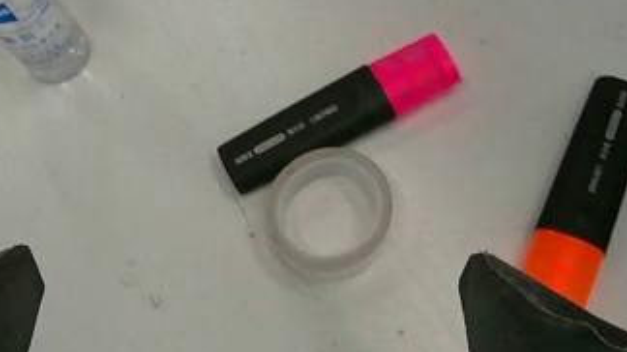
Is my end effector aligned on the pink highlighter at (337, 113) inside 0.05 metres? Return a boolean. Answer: false
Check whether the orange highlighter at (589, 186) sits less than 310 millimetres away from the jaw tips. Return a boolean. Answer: true
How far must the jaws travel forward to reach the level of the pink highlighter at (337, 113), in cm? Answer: 14.1 centimetres
